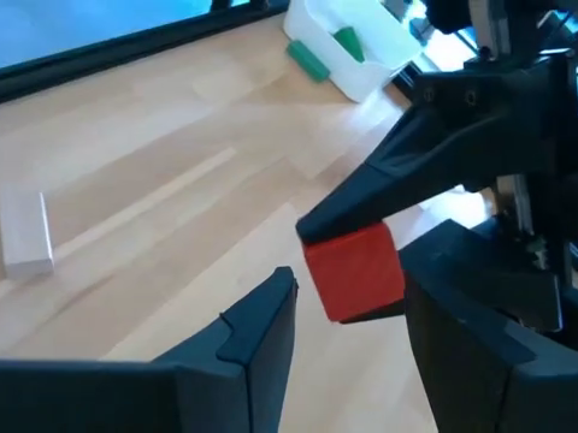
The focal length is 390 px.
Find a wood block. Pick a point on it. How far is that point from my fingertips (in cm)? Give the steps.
Where the fingertips would meet: at (347, 289), depth ≈ 11.0 cm
Wood block: at (27, 250), depth ≈ 28.8 cm
Ahead = object depth - fingertip depth = 28.8 - 11.0 = 17.8 cm
Right of the fingertips ≈ -22.2 cm
Down from the fingertips ≈ 0.3 cm
Total distance = √(ahead² + right² + down²) = √(17.8² + (-22.2)² + 0.3²) = 28.5 cm
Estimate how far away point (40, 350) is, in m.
0.29
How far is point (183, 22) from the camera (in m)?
0.51
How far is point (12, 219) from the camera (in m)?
0.29
